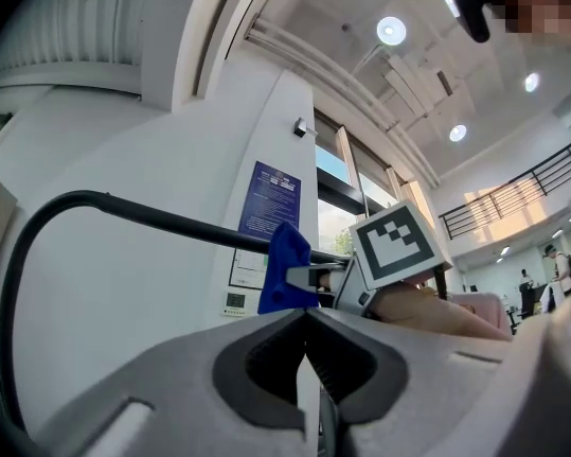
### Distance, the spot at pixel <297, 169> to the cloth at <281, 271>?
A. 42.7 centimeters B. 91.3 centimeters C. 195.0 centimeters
B. 91.3 centimeters

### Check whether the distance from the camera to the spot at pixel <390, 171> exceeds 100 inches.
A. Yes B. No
A. Yes

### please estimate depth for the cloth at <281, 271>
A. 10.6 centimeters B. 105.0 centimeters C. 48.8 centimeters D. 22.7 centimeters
D. 22.7 centimeters

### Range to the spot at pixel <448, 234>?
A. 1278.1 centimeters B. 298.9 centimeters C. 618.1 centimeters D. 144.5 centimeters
B. 298.9 centimeters

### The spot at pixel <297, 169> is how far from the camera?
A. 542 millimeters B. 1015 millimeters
B. 1015 millimeters

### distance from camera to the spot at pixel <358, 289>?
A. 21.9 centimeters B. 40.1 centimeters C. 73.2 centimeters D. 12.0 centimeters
D. 12.0 centimeters

